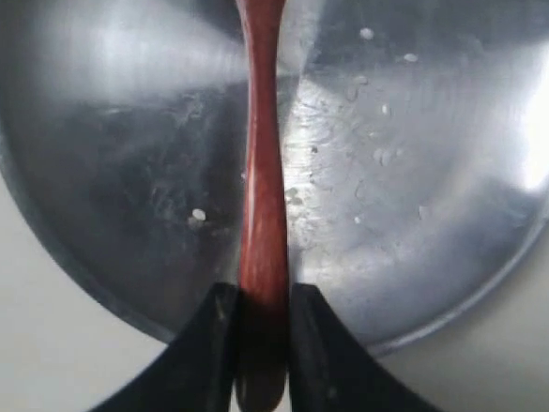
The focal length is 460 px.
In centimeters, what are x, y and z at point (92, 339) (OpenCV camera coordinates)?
(-6.3, 4.6, 16.1)

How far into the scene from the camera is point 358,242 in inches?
6.77

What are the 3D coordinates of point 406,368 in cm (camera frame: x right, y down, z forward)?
(5.1, 6.2, 18.0)

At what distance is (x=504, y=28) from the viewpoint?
169 mm

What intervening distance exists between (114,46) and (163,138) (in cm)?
3.4

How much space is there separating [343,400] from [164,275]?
100 mm

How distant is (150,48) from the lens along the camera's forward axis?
0.15 m

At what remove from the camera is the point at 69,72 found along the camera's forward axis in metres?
0.15

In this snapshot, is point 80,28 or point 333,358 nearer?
point 333,358

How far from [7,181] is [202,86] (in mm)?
68

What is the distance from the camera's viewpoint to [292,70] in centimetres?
16.5

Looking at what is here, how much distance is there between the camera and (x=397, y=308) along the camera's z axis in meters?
0.17

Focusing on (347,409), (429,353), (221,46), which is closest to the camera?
(347,409)

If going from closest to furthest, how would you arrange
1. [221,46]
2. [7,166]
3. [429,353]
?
[7,166] → [221,46] → [429,353]

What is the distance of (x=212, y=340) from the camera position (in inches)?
3.45

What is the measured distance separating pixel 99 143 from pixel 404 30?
11.4cm

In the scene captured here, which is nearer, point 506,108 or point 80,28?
point 80,28

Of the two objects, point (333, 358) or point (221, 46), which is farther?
point (221, 46)

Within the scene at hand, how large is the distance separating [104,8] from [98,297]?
9.3cm

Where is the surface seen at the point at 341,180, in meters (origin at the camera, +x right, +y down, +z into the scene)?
(0.025, -0.009, 0.170)

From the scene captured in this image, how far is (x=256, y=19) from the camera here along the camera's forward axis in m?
0.11

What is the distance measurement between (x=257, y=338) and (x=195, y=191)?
69 mm

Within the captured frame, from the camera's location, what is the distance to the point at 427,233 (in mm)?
174
